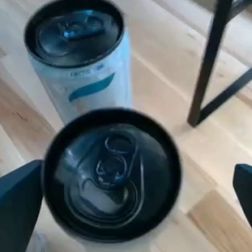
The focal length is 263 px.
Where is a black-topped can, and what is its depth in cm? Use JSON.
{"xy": [113, 175], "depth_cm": 9.9}
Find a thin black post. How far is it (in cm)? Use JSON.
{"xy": [213, 48], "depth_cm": 18.2}
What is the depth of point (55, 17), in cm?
14.4
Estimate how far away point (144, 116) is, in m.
0.107
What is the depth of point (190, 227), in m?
0.233
